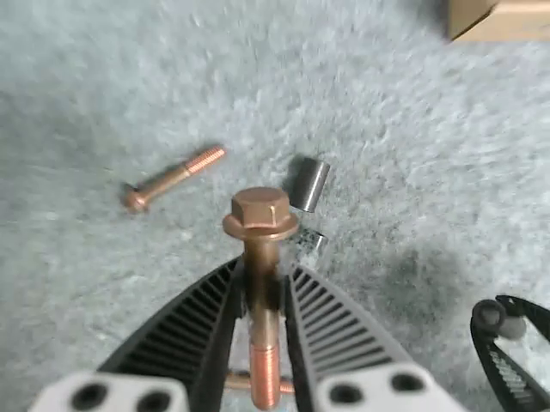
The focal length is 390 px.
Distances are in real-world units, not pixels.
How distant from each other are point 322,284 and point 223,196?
6.49 inches

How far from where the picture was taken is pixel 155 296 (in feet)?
0.896

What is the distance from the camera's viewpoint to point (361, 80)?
0.842 ft

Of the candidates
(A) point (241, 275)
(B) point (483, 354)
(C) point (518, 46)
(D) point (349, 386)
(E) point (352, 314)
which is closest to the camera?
(D) point (349, 386)

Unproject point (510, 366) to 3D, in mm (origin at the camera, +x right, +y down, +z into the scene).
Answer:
(129, 87, 212)

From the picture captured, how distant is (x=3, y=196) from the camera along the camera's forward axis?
27.0 centimetres

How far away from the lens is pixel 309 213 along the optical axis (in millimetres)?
266

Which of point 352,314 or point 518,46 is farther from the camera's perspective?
point 518,46

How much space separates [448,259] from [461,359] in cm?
7.2

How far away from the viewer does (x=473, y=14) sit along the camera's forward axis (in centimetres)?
23.3

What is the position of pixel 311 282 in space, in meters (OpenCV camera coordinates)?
(0.011, 0.022, 0.112)

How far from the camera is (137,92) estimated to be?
0.855 ft

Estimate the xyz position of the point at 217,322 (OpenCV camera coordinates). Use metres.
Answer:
(-0.014, 0.029, 0.098)

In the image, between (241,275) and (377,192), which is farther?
(377,192)

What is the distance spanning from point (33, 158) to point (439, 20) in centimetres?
28.7

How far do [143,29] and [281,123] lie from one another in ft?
0.358

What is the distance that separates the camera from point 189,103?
260 mm

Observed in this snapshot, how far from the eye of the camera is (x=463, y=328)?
0.888ft

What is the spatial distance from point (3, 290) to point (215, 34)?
233 mm

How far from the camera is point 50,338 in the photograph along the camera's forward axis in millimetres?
277

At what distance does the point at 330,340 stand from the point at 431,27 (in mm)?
238

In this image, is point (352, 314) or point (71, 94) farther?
point (71, 94)

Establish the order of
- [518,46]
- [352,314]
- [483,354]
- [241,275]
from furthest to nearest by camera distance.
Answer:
[518,46]
[483,354]
[241,275]
[352,314]
